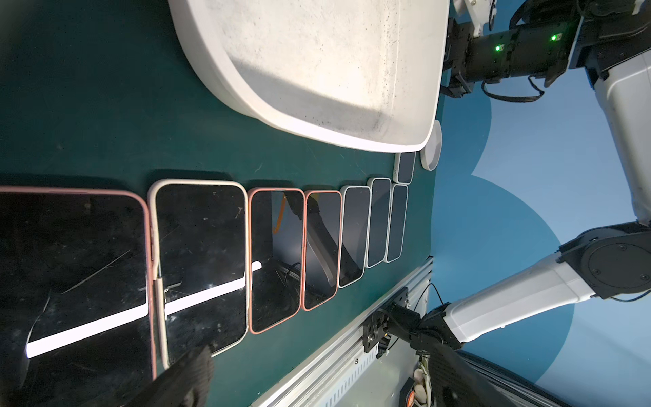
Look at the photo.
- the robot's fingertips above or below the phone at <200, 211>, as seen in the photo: Below
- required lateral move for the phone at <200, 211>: Left
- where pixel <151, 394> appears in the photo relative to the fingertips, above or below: Below
